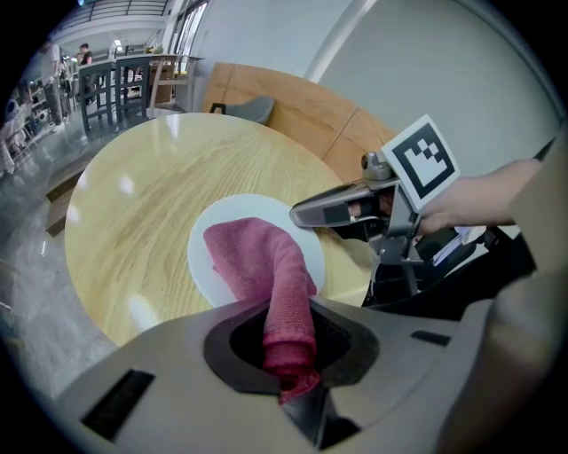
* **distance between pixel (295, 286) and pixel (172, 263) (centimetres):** 11.1
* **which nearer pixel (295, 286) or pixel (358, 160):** pixel (295, 286)
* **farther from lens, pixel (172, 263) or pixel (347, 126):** pixel (347, 126)
